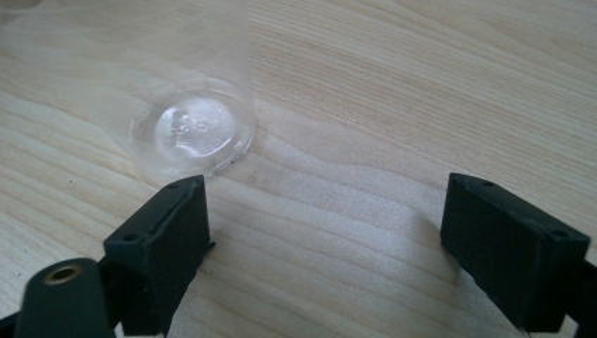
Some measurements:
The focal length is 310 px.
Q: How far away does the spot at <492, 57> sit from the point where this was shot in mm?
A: 145
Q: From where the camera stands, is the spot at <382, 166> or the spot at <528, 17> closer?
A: spot at <382, 166>
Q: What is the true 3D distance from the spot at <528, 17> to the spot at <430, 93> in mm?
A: 82
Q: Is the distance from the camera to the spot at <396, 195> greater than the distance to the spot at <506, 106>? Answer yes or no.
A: No
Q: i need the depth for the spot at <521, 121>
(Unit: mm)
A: 126
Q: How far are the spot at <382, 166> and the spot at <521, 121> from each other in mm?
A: 65
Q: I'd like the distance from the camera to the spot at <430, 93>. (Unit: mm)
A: 134
